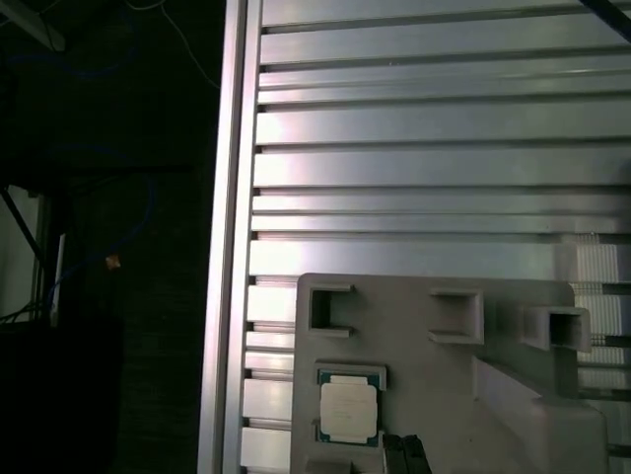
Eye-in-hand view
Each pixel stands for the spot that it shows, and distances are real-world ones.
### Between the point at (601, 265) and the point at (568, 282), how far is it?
30 mm.

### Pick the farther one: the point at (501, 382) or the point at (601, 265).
The point at (601, 265).

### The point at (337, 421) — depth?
299 mm.

